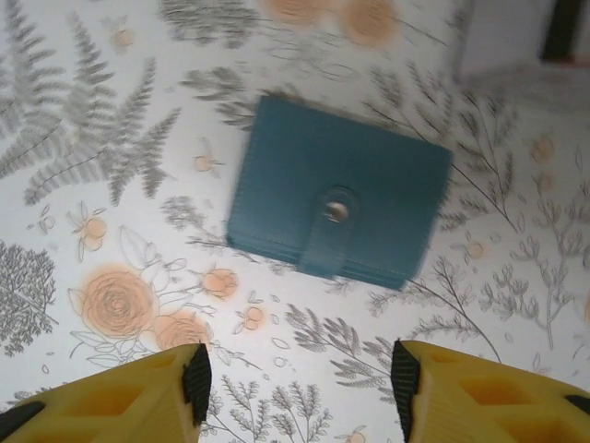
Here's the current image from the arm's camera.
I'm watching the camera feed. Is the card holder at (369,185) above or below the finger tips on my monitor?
above
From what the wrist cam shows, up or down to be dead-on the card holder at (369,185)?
up
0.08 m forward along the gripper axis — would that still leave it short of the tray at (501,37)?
yes
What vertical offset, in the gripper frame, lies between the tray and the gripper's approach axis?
up by 0.080 m
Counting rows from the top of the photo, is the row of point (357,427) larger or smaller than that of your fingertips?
larger
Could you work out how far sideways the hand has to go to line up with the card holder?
right by 0.036 m
